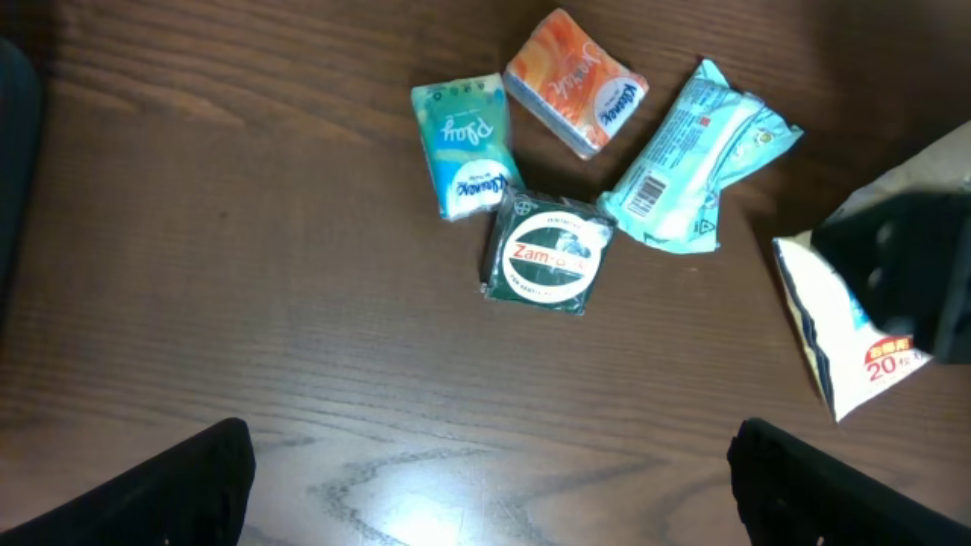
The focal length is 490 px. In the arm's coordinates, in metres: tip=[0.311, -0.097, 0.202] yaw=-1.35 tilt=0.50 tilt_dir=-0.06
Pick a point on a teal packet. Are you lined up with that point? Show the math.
Teal packet: at (722, 135)
Where the gripper would land: (435, 334)
Error right in the image ~ 0.164 m
Error up in the image ~ 0.121 m
Image right, in the arm's axes = (cos(yaw), sin(yaw)) = (cos(-1.35), sin(-1.35)) = (0.219, -0.976)
Image up, in the arm's axes = (-sin(yaw), cos(yaw)) = (0.976, 0.219)
Move = error right * image right + error up * image up = 0.164 * (0.219, -0.976) + 0.121 * (0.976, 0.219) = (0.154, -0.134) m
Target = tip + move = (0.311, -0.097) + (0.154, -0.134) = (0.465, -0.231) m
Distance to move = sqrt(0.154**2 + (-0.134)**2) = 0.204 m
Lined up (within 0.02 m)? 0.204 >= 0.02, so no
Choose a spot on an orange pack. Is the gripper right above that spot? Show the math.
Orange pack: at (578, 90)
Where the gripper would land: (435, 334)
Error right in the image ~ 0.078 m
Error up in the image ~ 0.145 m
Image right, in the arm's axes = (cos(yaw), sin(yaw)) = (cos(-1.35), sin(-1.35)) = (0.219, -0.976)
Image up, in the arm's axes = (-sin(yaw), cos(yaw)) = (0.976, 0.219)
Move = error right * image right + error up * image up = 0.078 * (0.219, -0.976) + 0.145 * (0.976, 0.219) = (0.159, -0.044) m
Target = tip + move = (0.311, -0.097) + (0.159, -0.044) = (0.470, -0.141) m
Distance to move = sqrt(0.159**2 + (-0.044)**2) = 0.165 m
Lined up (within 0.02 m)? 0.165 >= 0.02, so no
